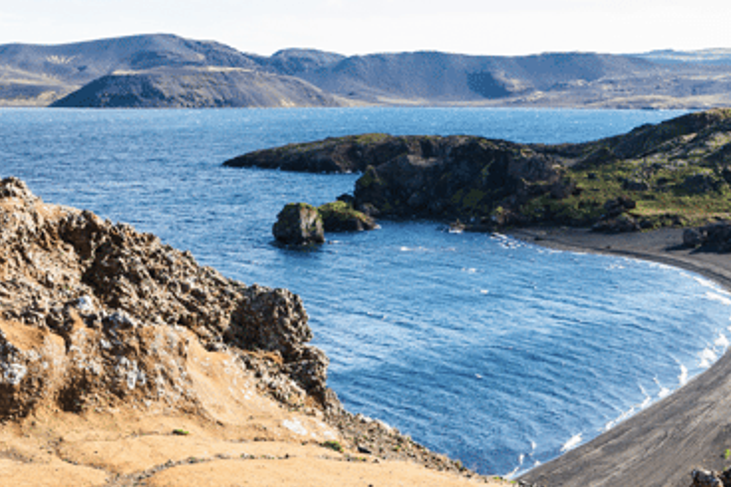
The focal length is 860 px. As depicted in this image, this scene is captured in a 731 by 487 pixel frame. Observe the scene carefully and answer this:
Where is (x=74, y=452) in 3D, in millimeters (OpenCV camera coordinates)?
(-8484, 6090, 24319)

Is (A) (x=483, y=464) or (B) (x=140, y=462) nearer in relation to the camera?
(B) (x=140, y=462)

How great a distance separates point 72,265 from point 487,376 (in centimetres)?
4628

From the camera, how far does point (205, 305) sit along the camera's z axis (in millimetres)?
37058

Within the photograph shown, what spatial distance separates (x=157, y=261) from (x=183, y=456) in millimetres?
12514

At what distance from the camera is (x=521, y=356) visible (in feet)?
260

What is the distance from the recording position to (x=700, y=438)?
61351mm

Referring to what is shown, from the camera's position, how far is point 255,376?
111ft

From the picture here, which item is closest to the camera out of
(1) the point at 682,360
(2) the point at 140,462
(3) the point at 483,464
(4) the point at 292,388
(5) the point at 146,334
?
(2) the point at 140,462

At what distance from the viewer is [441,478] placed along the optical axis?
2826cm

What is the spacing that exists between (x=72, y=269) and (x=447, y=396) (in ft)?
132

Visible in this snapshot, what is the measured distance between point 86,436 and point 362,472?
857 cm

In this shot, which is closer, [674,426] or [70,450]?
[70,450]

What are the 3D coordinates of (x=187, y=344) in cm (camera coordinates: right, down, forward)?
(-649, 370, 3079)

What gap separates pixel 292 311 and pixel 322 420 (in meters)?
6.82

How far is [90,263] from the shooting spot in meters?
34.1

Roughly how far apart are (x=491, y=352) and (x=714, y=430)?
21451mm

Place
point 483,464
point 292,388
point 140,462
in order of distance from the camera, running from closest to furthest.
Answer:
point 140,462, point 292,388, point 483,464

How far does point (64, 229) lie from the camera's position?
3410 centimetres

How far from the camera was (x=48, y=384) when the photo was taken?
84.6ft

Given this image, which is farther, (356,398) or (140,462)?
(356,398)

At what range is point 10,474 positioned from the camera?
72.6ft

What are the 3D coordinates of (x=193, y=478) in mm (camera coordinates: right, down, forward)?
(-4800, 6529, 23550)
